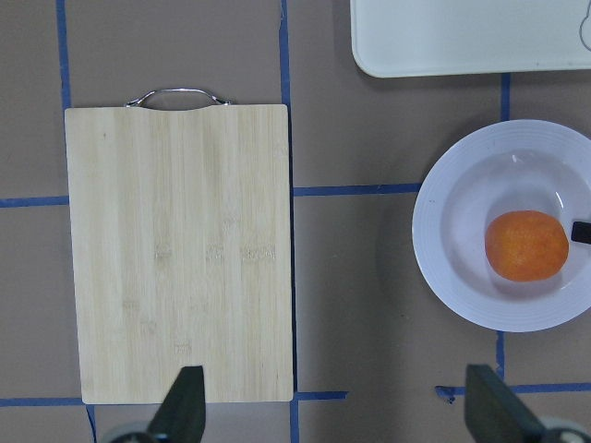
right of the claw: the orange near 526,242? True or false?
true
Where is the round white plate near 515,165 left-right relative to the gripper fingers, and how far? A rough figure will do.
right by 22 centimetres
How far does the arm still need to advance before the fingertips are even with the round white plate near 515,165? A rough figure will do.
31 centimetres
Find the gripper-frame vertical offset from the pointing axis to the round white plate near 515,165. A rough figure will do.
up by 8 centimetres
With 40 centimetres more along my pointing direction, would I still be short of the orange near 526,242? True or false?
false
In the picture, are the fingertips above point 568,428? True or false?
true
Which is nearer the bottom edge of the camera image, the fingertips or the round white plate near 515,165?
the fingertips
